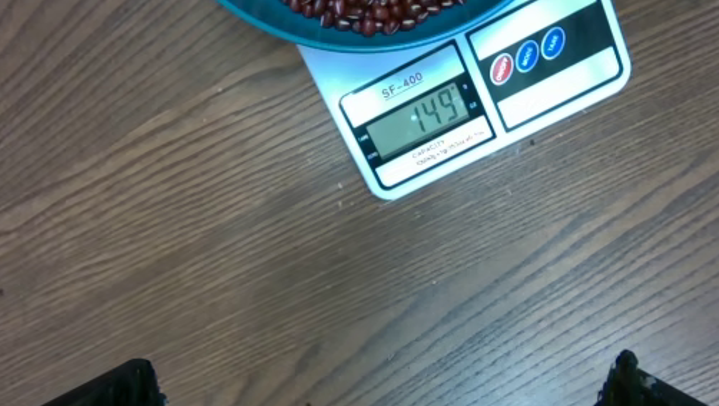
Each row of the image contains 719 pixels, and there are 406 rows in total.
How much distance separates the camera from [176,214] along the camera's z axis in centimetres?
28.9

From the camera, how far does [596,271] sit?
269 mm

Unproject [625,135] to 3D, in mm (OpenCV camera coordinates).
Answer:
(152, -38, 257)

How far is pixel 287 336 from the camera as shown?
0.293 metres

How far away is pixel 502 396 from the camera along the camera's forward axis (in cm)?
28.6

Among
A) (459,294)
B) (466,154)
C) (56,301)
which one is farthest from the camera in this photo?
(56,301)

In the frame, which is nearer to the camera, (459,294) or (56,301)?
(459,294)

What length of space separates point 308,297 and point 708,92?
0.260m

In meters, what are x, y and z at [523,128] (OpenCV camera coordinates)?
(0.089, -0.040, 0.248)

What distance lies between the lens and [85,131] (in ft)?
0.942

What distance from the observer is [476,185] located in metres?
0.269

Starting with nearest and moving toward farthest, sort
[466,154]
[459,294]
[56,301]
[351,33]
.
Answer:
[351,33]
[466,154]
[459,294]
[56,301]

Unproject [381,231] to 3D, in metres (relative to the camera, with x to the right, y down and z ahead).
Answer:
(0.014, 0.017, 0.278)

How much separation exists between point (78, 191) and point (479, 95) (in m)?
0.244

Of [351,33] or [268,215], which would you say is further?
[268,215]

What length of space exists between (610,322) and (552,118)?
131 mm

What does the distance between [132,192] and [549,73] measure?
0.249 meters

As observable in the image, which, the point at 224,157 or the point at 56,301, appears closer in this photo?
the point at 224,157

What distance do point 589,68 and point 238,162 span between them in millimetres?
202

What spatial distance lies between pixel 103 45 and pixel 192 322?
17.2cm

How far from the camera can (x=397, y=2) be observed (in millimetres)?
209

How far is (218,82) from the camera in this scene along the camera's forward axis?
0.905ft

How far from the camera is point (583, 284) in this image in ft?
0.889
